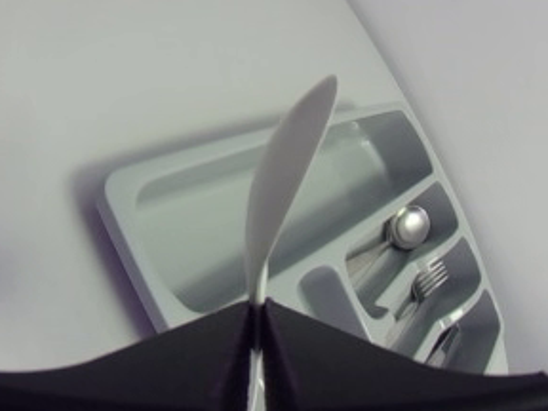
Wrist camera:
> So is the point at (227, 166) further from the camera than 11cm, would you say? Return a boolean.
True
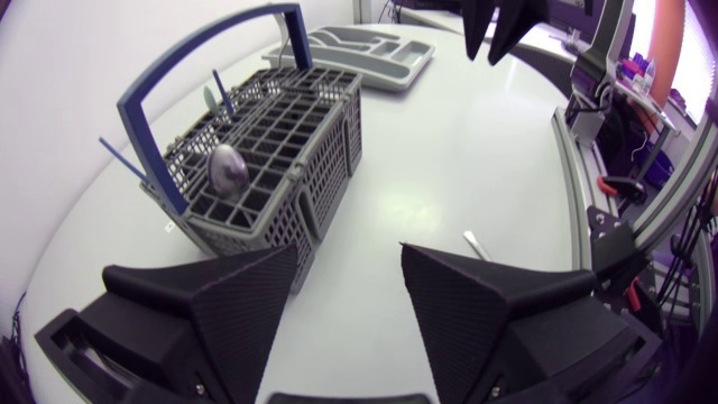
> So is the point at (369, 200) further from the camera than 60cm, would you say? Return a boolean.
False
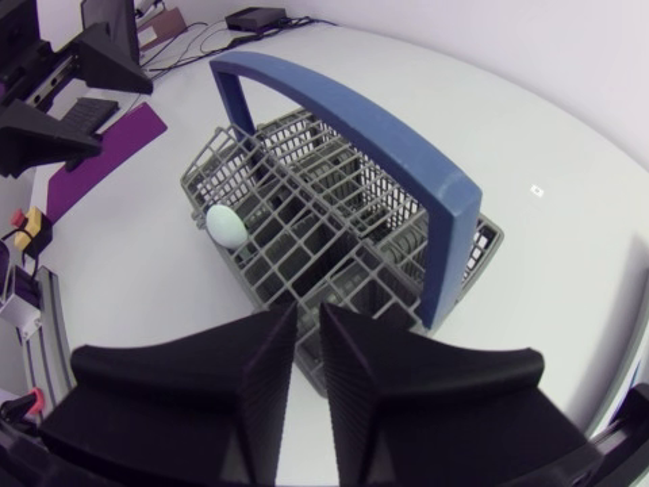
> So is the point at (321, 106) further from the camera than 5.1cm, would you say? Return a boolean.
True
